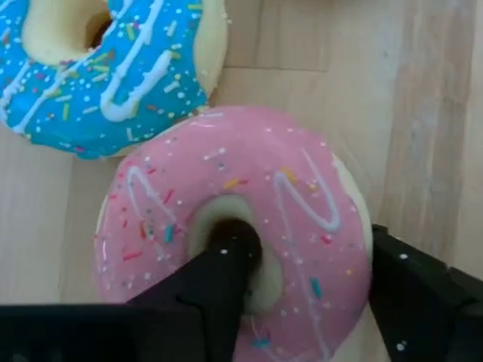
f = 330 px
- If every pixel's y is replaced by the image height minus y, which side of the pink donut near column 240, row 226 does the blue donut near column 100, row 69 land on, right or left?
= left
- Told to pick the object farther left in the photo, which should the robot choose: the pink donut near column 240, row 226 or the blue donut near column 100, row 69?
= the blue donut
